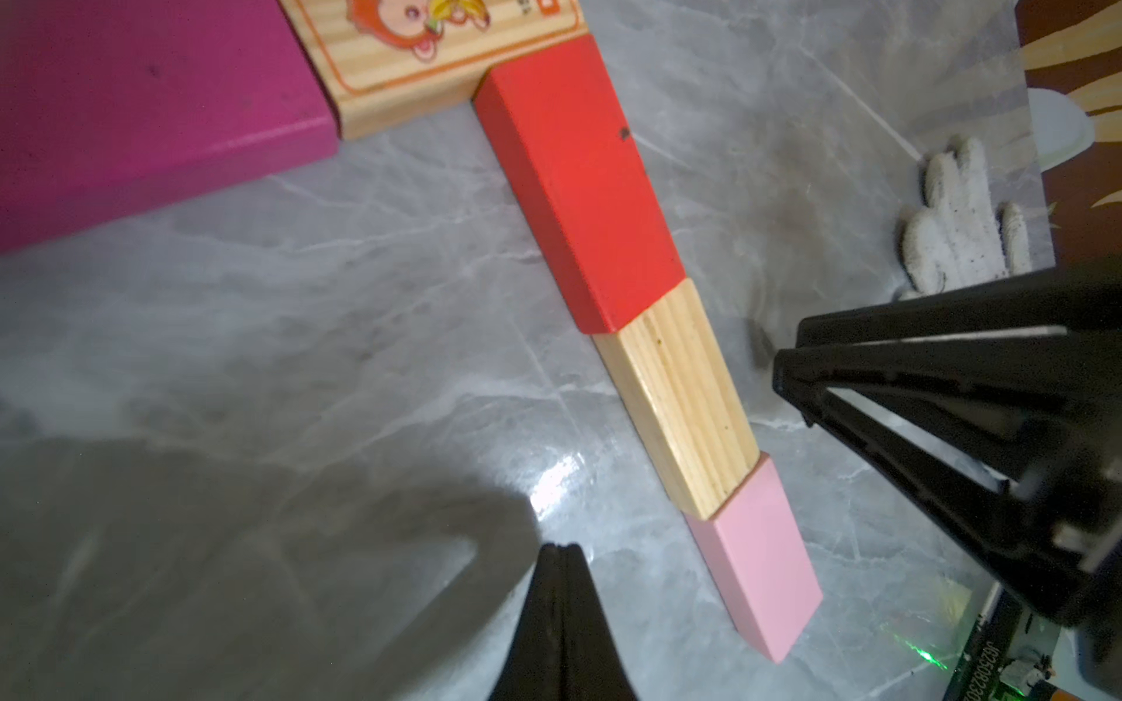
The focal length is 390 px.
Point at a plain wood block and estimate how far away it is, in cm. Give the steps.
Location: (664, 361)
Opposite edges: (643, 312), (731, 493)
Size in the image = √((731 − 643)² + (493 − 312)²) = 201 px
Actual size ≈ 5.9 cm
Depth = focal length × actual size / size in the image = 390 × 5.9 / 201 = 11.4 cm
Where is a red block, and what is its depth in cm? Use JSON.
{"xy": [547, 103], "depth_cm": 8.8}
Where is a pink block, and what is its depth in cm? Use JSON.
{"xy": [750, 541], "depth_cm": 12.1}
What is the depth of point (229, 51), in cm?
6.2
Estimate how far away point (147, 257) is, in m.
0.069
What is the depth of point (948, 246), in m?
0.198
